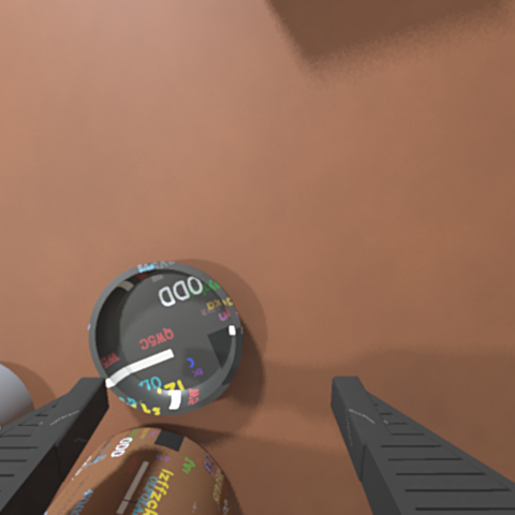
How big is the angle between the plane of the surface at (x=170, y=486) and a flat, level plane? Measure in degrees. 90
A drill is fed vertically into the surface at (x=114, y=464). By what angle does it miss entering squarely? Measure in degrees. 90
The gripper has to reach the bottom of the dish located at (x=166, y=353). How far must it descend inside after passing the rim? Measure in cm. 0.9
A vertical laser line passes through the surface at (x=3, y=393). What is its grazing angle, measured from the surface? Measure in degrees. 0
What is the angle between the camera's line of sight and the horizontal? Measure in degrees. 85
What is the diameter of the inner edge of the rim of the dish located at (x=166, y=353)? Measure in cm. 6.2
